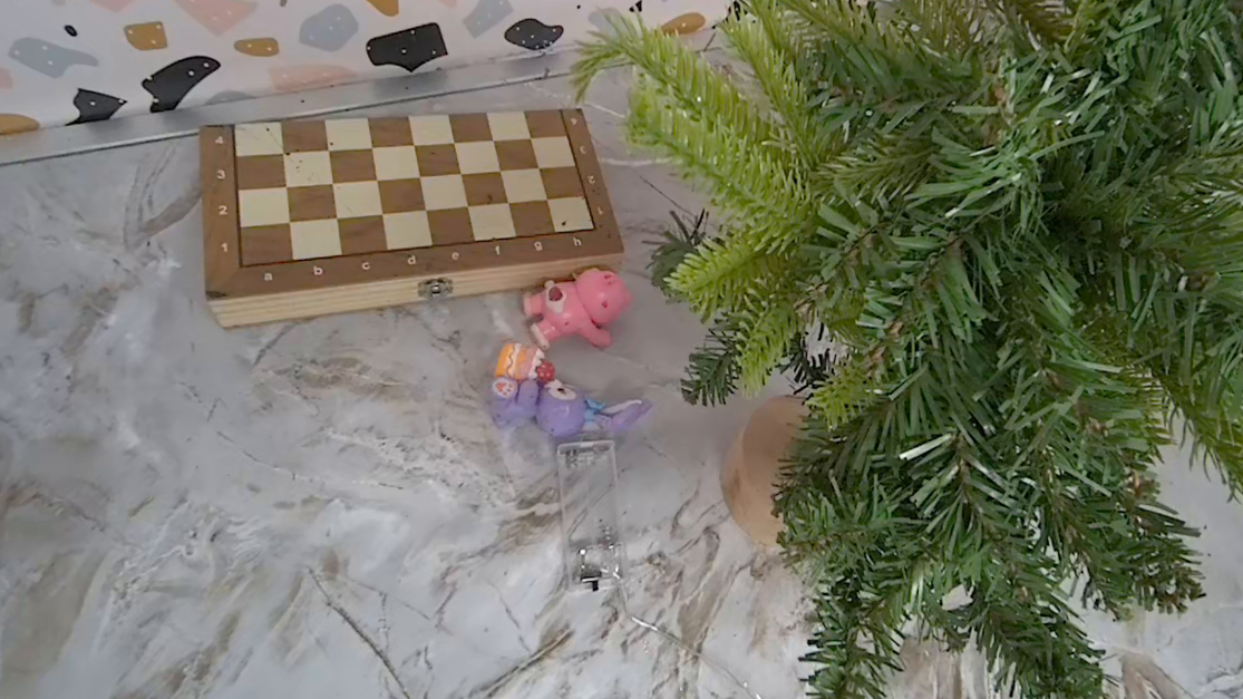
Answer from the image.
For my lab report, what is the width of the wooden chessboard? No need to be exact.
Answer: 12cm
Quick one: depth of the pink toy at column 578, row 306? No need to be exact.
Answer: Close to 47cm.
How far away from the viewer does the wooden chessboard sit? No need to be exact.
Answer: About 45cm from the camera.
